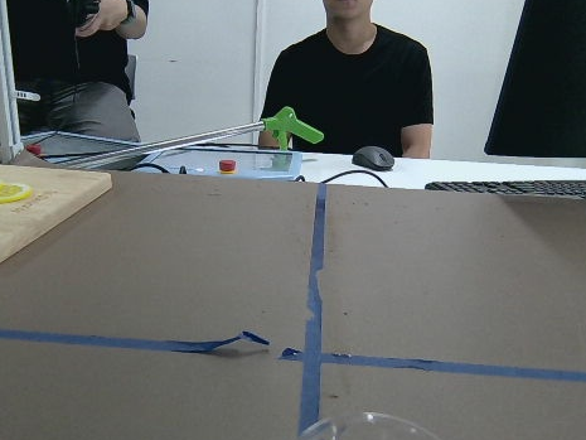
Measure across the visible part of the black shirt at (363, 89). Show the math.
Real size ≈ 46.6 cm
Endpoints: (269, 85), (431, 92)
Size in pixels = √((431 - 269)² + (92 - 85)²) = 162 px
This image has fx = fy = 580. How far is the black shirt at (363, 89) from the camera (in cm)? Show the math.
Depth = focal length · real size / size in pixels = 580 · 46.6 / 162 = 166.8 cm
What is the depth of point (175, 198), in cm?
62.5
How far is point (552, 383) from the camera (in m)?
0.33
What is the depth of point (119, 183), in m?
0.67
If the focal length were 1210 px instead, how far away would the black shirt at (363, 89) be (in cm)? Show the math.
Depth = focal length · real size / size in pixels = 1210 · 46.6 / 162 = 348.1 cm
